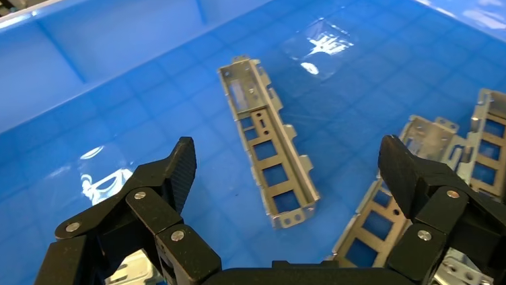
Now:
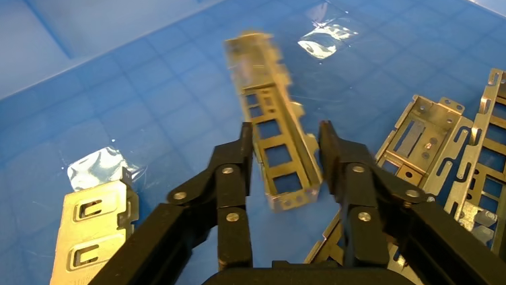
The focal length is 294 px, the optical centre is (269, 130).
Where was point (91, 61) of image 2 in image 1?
[103, 84]
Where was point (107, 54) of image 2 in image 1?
[118, 77]
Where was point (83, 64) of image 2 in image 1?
[96, 87]
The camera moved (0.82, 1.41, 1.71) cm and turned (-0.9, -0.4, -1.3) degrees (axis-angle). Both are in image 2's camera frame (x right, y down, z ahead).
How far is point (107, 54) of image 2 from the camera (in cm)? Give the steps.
In image 1: (118, 77)
Lens distortion: small
Without the rotation = (118, 77) rotated by (0.9, 0.4, 1.3) degrees = (121, 69)
Disparity in y = 69 - 54 = 15 px
Pixels from centre = 69 - 130 = -61 px
Depth = (focal length * move down - pixels from centre * move ahead) / disparity = (294 * 1.41 - (-61) * 1.71) / 15 = (414.54 - (-104.31)) / 15 = 518.85 / 15 = 34.6 cm
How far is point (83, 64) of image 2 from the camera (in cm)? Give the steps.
In image 1: (96, 87)
Lens distortion: small
Without the rotation = (96, 87) rotated by (0.9, 0.4, 1.3) degrees = (99, 79)
Disparity in x = 99 - 83 = 16 px
Pixels from centre = 99 - 269 = -170 px
Depth = (focal length * move right - pixels from centre * move ahead) / disparity = (294 * 0.82 - (-170) * 1.71) / 16 = (241.08 - (-290.7)) / 16 = 531.78 / 16 = 33.2 cm
